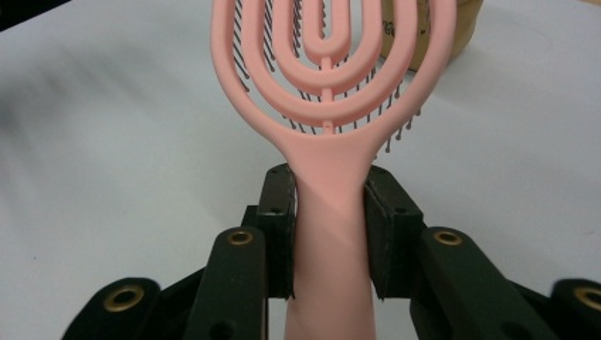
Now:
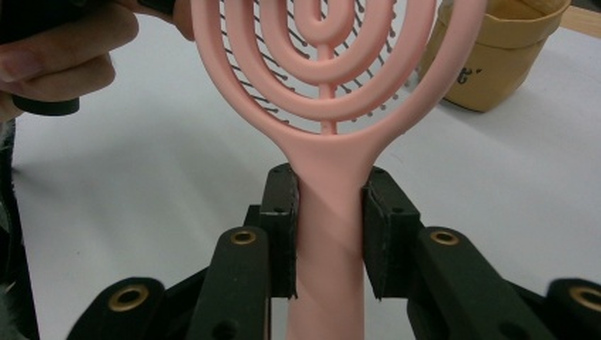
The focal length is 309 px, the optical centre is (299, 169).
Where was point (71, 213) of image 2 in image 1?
[32, 218]
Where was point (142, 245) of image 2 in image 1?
[109, 241]
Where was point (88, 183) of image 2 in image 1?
[47, 186]
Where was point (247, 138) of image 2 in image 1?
[206, 123]
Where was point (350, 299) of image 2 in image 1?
moved
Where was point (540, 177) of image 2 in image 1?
[488, 130]
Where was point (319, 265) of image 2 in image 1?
moved
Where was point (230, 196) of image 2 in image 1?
[193, 182]
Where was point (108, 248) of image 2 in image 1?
[75, 248]
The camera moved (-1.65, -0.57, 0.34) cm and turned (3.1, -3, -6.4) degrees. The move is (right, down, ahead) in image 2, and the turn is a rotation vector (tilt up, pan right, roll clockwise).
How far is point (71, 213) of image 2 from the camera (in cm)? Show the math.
In image 1: (32, 218)
Lens distortion: small
Corrected for the turn = (32, 218) rotated by (-3.1, 3, 6.4) degrees = (53, 205)
Disparity in x = 53 - 71 = -18 px
Pixels from centre = 53 - 299 = -246 px
Depth = (focal length × move right - pixels from centre × move ahead) / disparity = (309 × (-1.65) - (-246) × 0.34) / (-18) = (-509.85 - (-83.64)) / (-18) = -426.21 / (-18) = 23.7 cm
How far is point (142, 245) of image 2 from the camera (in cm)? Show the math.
In image 1: (109, 241)
Lens distortion: small
Corrected for the turn = (109, 241) rotated by (-3.1, 3, 6.4) degrees = (121, 236)
Disparity in x = 121 - 142 = -21 px
Pixels from centre = 121 - 299 = -178 px
Depth = (focal length × move right - pixels from centre × move ahead) / disparity = (309 × (-1.65) - (-178) × 0.34) / (-21) = (-509.85 - (-60.52)) / (-21) = -449.33 / (-21) = 21.4 cm
